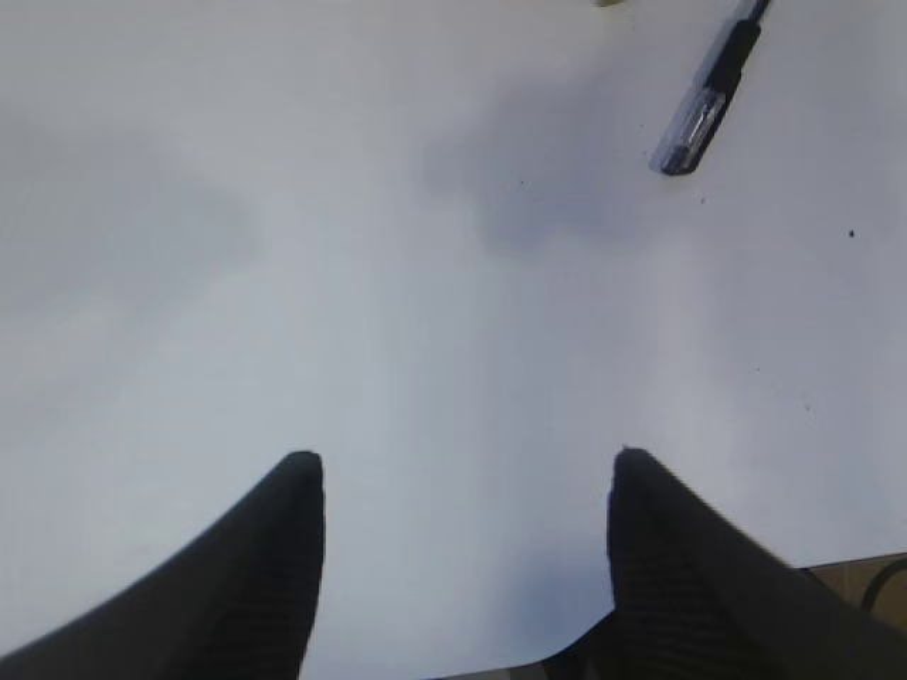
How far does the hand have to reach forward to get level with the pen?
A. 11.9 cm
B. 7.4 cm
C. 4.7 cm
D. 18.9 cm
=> D
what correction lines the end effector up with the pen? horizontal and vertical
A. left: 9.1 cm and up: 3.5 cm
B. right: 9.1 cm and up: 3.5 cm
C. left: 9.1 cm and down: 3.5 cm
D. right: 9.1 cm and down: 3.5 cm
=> B
